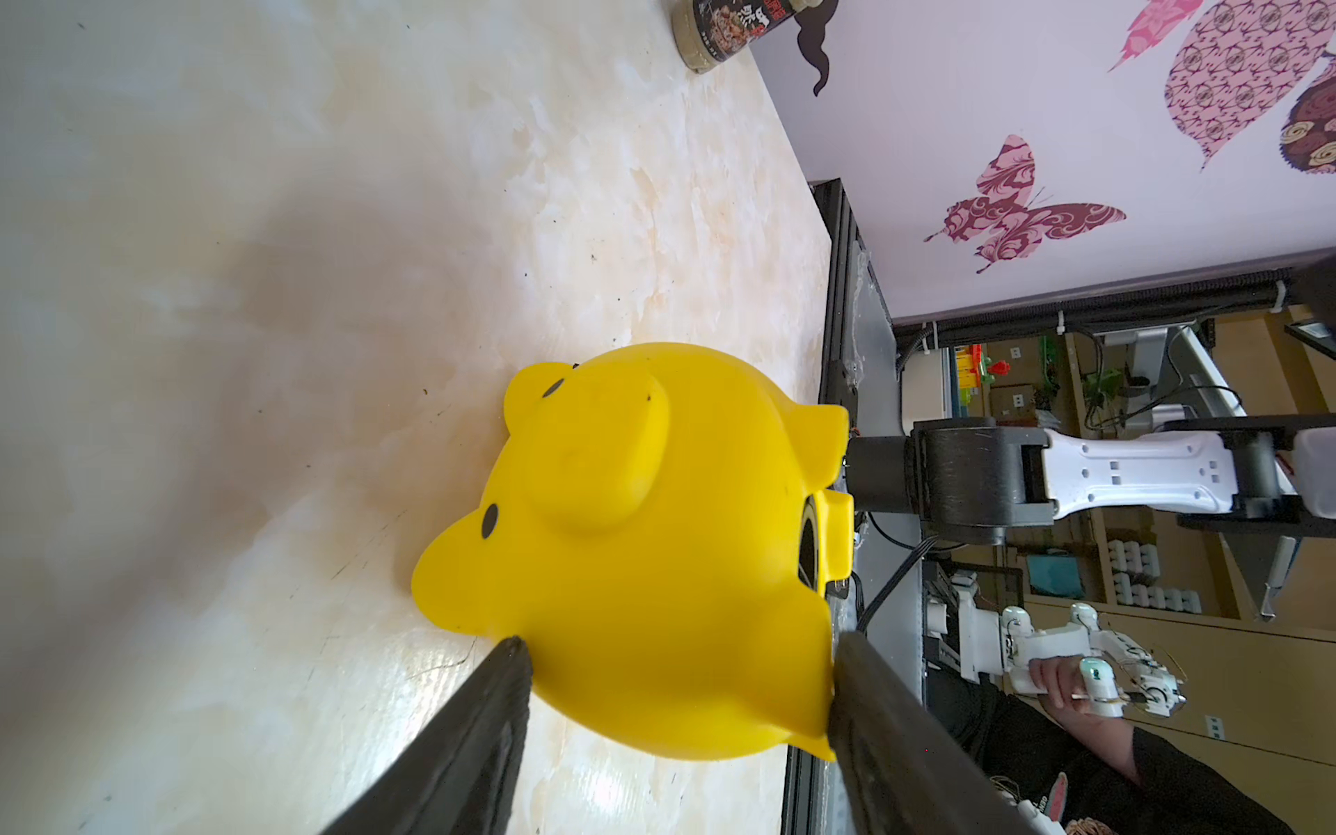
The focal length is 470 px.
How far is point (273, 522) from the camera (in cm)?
10.6
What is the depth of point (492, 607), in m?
0.105
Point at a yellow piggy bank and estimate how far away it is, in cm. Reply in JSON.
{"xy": [647, 534], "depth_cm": 9.8}
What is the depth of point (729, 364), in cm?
12.2
